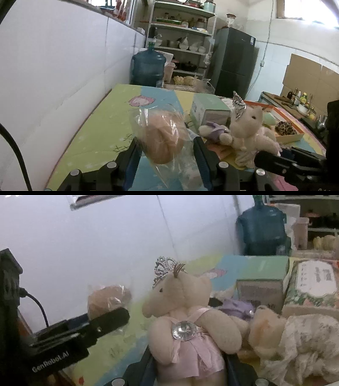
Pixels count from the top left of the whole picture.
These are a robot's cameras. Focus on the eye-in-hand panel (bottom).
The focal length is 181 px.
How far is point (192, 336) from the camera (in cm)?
10.6
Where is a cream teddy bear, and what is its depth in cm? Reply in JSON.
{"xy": [186, 333], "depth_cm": 10.7}
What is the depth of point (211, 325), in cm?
10.8
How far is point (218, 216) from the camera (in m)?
0.763
